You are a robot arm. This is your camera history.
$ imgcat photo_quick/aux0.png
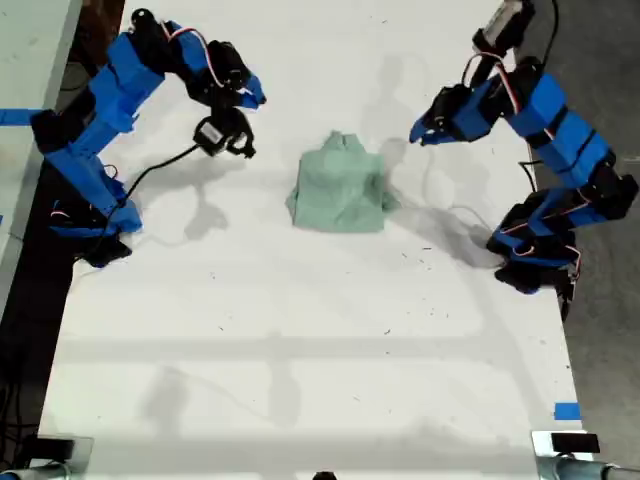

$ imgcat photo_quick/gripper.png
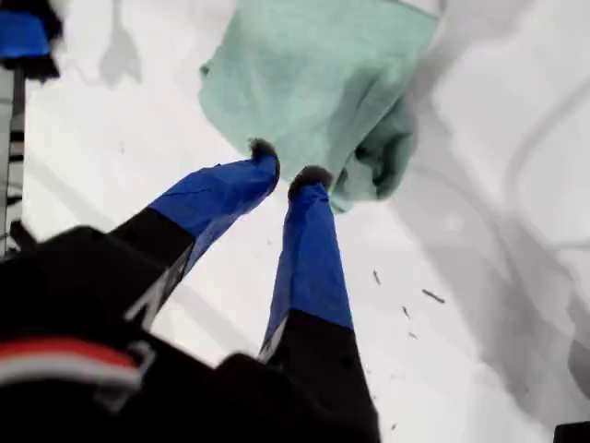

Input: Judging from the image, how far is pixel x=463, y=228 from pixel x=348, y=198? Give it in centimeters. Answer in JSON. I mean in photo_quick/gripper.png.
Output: {"answer_cm": 8.7}
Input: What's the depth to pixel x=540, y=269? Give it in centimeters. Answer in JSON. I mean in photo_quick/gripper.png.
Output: {"answer_cm": 28.9}
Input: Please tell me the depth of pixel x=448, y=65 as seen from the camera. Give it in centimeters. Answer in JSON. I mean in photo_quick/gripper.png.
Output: {"answer_cm": 30.0}
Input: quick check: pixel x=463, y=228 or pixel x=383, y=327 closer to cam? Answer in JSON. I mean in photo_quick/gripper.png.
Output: {"answer": "pixel x=463, y=228"}
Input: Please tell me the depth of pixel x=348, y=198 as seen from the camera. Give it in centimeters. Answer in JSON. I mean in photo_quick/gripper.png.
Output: {"answer_cm": 35.4}
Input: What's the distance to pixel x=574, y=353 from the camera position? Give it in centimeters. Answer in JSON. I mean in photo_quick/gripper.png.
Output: {"answer_cm": 28.3}
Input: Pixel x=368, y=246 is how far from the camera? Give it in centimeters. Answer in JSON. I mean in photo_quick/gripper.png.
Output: {"answer_cm": 36.1}
